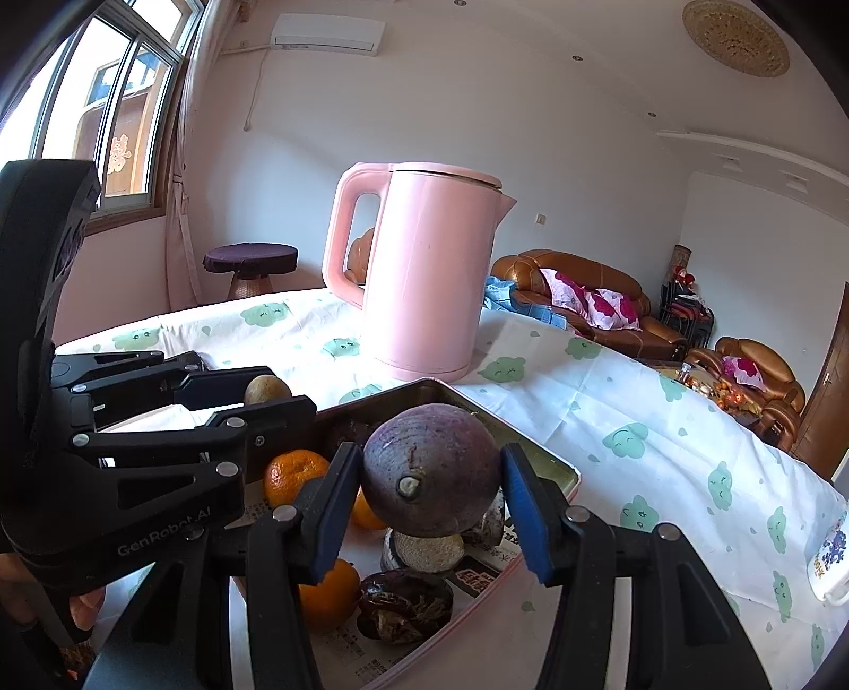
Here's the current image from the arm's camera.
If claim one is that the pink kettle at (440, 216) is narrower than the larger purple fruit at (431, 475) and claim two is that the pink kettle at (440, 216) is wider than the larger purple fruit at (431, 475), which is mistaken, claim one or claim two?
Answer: Claim one
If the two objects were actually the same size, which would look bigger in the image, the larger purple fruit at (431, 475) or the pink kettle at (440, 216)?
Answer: The larger purple fruit
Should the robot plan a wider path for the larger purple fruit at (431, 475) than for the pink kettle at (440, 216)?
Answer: No
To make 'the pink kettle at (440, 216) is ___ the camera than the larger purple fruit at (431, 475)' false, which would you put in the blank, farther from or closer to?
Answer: Closer to
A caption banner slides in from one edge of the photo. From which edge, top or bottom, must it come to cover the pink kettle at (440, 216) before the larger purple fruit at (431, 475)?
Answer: Top
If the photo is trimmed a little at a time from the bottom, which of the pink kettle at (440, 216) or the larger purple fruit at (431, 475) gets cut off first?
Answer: The larger purple fruit
